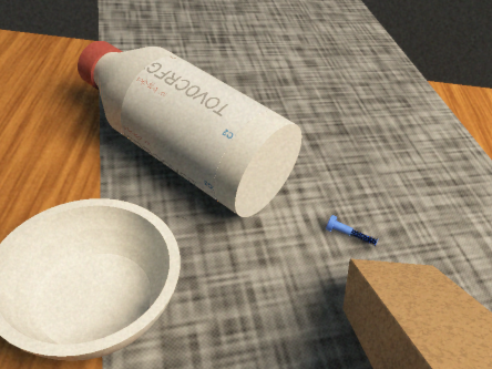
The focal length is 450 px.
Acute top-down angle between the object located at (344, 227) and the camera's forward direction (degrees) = 67 deg
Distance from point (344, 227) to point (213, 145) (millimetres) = 90mm
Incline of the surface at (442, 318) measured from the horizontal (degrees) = 37 deg
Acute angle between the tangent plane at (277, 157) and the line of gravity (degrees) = 0 deg
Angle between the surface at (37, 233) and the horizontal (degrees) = 76 deg
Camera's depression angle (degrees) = 46 deg
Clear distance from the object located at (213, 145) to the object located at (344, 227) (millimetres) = 36mm
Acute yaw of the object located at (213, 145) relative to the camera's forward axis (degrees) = 55 deg
